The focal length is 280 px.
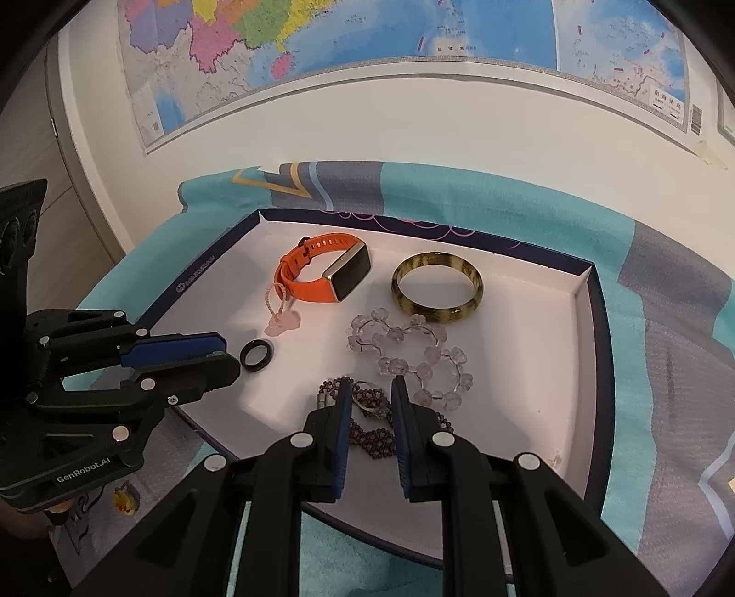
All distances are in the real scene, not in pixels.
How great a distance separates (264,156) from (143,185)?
0.56 meters

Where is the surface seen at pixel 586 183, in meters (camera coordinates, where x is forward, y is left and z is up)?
(0.172, -0.193, 0.119)

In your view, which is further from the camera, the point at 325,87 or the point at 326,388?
the point at 325,87

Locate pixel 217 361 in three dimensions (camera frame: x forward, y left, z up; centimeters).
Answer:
(11.9, 7.2, -2.1)

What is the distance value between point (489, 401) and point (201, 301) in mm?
225

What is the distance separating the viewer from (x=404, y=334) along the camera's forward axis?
0.16 metres

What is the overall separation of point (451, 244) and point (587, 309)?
106 millimetres

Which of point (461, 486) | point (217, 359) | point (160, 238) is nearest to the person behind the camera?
point (461, 486)

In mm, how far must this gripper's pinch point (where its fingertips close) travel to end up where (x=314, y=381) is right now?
39

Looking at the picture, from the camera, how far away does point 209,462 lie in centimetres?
6.4

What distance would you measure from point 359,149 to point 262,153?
0.506ft

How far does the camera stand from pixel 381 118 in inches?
8.90

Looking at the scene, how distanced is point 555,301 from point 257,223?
270mm

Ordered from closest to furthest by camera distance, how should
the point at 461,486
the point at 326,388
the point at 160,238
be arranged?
the point at 461,486 → the point at 326,388 → the point at 160,238

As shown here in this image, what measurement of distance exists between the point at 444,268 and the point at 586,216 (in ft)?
0.48

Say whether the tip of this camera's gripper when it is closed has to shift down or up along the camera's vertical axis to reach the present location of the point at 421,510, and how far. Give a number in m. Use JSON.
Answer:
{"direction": "down", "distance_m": 0.048}

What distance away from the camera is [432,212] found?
252mm

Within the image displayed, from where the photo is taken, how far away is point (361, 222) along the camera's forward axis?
0.21 m

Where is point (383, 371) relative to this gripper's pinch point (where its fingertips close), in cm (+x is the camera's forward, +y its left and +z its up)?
(2.1, -0.7, 0.8)

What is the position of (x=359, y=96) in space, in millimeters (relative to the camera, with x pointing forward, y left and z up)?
(215, 10, 219)

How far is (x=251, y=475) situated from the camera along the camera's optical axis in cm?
6.8

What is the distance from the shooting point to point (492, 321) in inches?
6.35

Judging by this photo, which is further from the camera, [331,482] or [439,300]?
[439,300]

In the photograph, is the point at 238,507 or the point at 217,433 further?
the point at 217,433

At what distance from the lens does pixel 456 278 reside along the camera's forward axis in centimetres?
19.0

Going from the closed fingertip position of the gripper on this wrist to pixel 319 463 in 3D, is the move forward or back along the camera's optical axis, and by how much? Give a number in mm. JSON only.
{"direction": "back", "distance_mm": 56}

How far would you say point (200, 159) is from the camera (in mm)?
375
